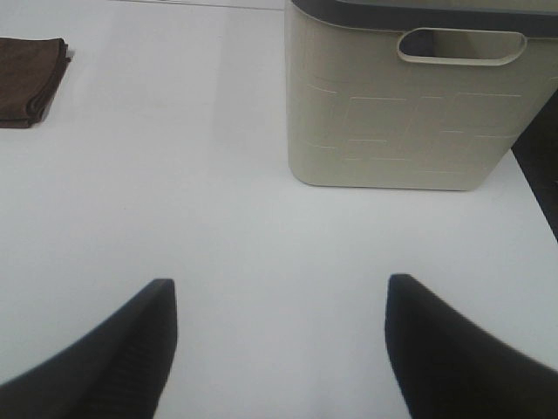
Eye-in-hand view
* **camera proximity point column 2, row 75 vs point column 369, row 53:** Point column 369, row 53.
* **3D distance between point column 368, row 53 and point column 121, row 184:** 27.9 centimeters.
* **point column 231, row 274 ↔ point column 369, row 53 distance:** 22.0 centimeters.
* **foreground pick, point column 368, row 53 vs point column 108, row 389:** Point column 108, row 389.
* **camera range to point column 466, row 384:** 7.8 centimeters.
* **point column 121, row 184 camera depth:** 45.2 centimeters.
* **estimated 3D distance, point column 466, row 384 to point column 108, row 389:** 6.2 centimeters.
